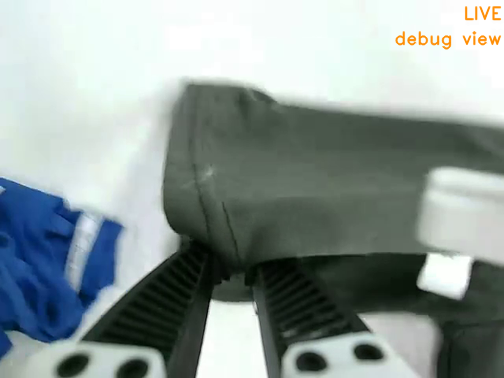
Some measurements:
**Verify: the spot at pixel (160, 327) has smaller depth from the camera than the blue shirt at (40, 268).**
Yes.

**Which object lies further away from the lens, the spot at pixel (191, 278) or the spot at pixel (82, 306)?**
The spot at pixel (82, 306).

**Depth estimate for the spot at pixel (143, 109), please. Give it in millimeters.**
Approx. 259 millimetres.

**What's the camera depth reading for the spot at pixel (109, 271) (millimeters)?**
Approx. 248 millimetres.

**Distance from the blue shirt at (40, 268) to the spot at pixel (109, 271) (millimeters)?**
Approx. 42 millimetres.

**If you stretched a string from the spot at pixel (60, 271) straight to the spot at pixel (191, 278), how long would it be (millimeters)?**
Approx. 176 millimetres.

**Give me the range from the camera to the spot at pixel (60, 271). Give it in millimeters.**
Approx. 241 millimetres.

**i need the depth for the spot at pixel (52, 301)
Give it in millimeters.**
Approx. 230 millimetres.

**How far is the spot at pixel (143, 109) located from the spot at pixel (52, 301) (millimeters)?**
Approx. 142 millimetres.

